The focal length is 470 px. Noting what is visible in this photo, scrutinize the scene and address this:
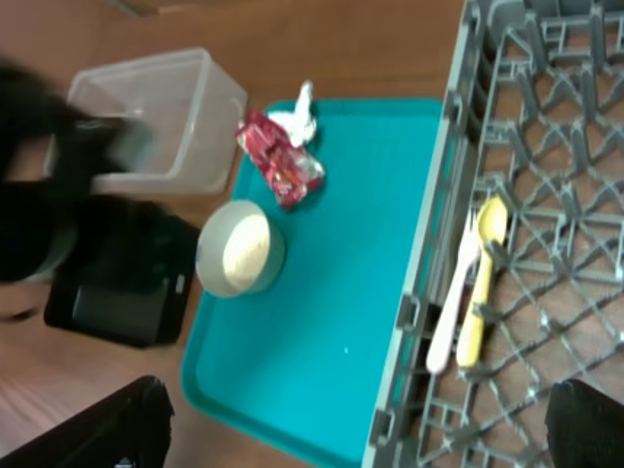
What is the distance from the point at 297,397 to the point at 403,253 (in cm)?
20.1

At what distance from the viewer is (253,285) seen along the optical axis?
1.876 ft

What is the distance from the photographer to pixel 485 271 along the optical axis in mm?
420

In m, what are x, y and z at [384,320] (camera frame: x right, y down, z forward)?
(0.078, 0.092, 0.499)

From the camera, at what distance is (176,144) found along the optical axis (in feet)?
2.538

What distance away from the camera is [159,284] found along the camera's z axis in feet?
1.186

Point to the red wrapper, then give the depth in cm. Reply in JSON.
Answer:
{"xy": [282, 160], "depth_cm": 57.9}

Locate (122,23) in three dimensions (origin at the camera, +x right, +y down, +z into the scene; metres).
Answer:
(-0.383, -0.430, 0.997)

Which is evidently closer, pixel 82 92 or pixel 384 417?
pixel 384 417

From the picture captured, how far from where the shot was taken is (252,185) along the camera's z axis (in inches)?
25.98

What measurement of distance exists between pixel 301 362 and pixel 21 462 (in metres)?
0.493

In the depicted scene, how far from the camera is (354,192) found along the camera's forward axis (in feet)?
1.849

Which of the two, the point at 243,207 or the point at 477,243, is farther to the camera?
the point at 243,207

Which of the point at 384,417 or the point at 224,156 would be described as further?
the point at 224,156

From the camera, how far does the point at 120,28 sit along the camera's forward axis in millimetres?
998

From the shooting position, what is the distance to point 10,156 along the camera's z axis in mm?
261

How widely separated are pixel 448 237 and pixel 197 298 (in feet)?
1.235

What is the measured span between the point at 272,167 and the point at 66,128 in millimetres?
293
